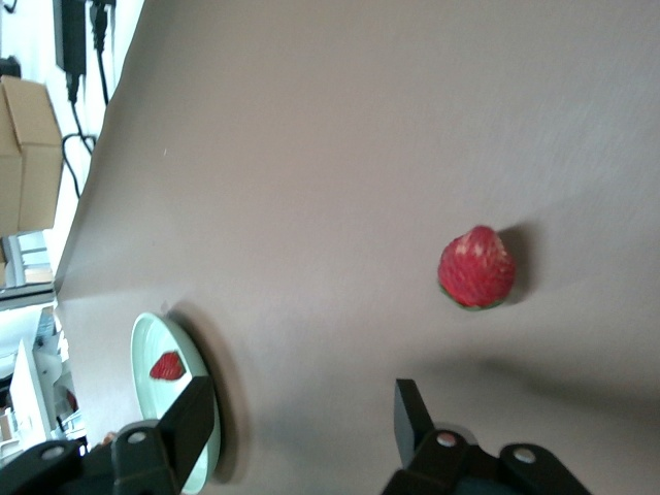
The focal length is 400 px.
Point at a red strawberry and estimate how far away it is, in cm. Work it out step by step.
Position in the image: (477, 268)
Edge pixels: (455, 239), (497, 304)
Apparent size = sqrt((497 - 455)^2 + (304 - 239)^2) = 77 px
Real size ≈ 3.2 cm
Distance from the camera = focal length * real size / apparent size = 400 * 3.2 / 77 = 16.6 cm
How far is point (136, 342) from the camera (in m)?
0.484
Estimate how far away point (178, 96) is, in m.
0.369
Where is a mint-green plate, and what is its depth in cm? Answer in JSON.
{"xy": [157, 335], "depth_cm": 46.0}
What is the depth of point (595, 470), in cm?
15.7
